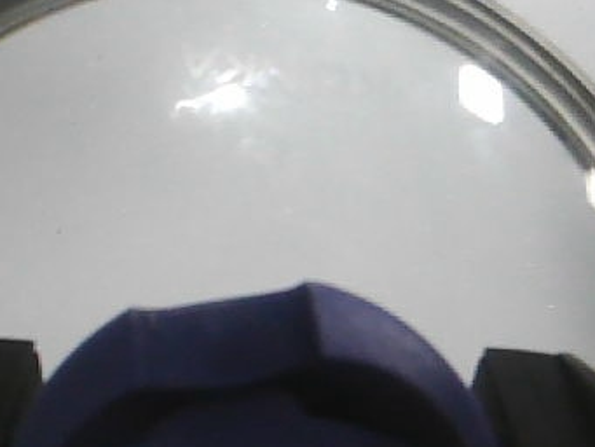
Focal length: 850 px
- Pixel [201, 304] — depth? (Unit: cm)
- approximately 9.4cm
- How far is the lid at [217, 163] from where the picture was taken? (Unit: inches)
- approximately 12.0in
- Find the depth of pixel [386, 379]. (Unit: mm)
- approximately 89mm
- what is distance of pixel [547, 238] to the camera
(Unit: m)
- approximately 0.307m
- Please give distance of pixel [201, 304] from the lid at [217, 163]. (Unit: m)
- approximately 0.215m
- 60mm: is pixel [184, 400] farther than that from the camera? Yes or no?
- yes
